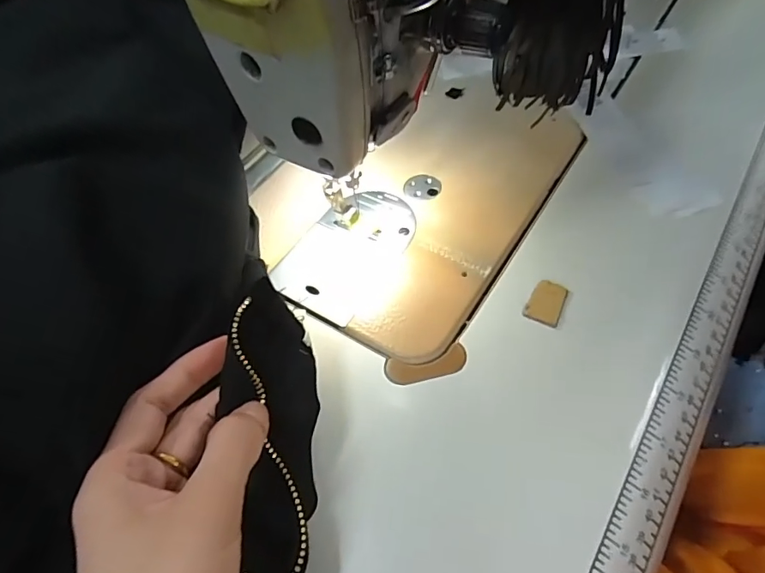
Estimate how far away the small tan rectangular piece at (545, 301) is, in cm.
26.2
